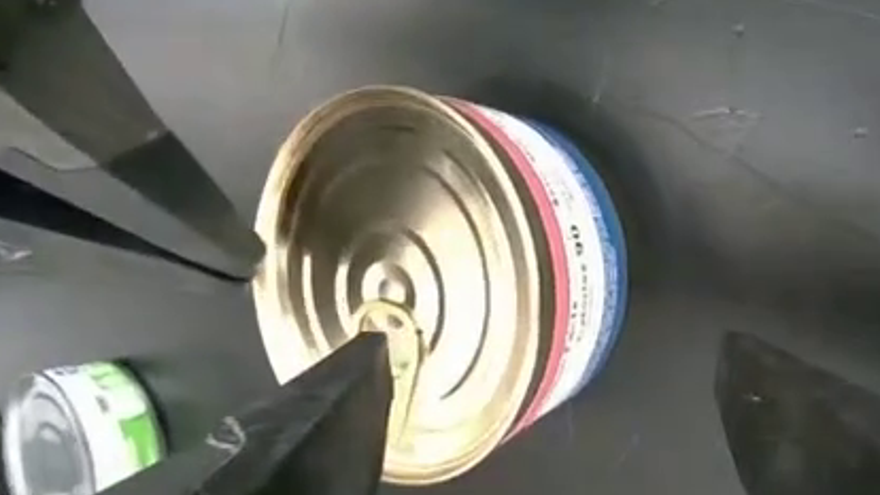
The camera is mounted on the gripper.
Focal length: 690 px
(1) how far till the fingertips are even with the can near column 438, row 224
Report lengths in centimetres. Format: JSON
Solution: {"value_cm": 3.7}
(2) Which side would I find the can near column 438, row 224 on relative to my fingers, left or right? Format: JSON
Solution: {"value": "left"}
